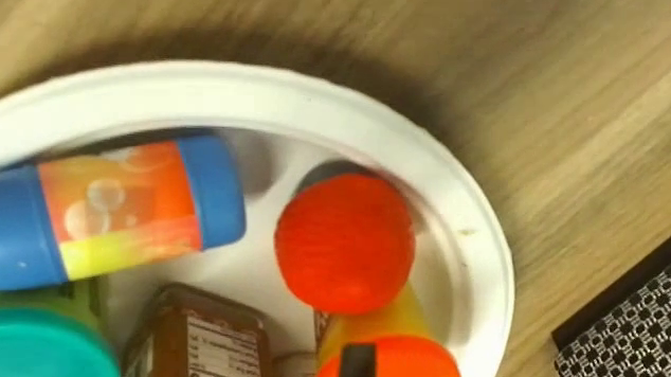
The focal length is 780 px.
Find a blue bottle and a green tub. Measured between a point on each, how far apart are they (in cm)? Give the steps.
Blue bottle: at (30, 223), depth ≈ 20.3 cm
Green tub: at (23, 375), depth ≈ 21.7 cm
Gap across the image ≈ 4.2 cm
Depth gap = 21.7 - 20.3 = 1.4 cm
Straight-line distance = √(gap across the image² + depth gap²) = √(4.2² + 1.4²) = 4.4 cm
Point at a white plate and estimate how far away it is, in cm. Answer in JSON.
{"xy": [179, 92], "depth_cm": 20.6}
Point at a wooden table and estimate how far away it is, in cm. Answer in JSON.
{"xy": [560, 20], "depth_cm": 23.8}
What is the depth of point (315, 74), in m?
0.235
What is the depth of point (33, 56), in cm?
21.5
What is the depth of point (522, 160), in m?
0.270
